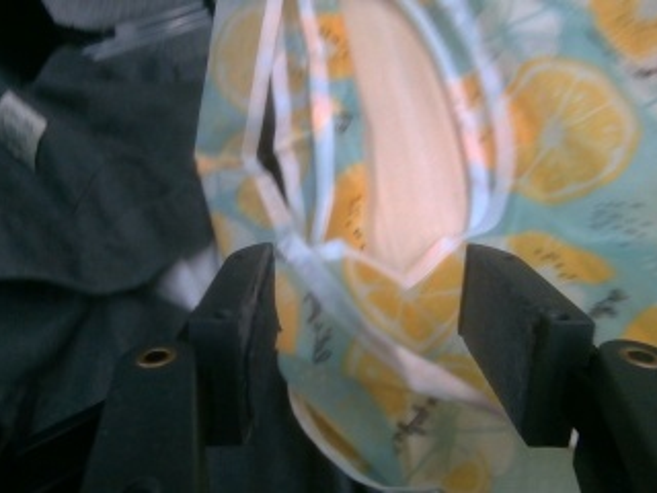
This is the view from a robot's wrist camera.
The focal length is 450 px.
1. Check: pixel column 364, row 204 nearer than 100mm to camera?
No
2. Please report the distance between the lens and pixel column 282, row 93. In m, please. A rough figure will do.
0.20m
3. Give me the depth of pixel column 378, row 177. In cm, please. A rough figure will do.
17cm
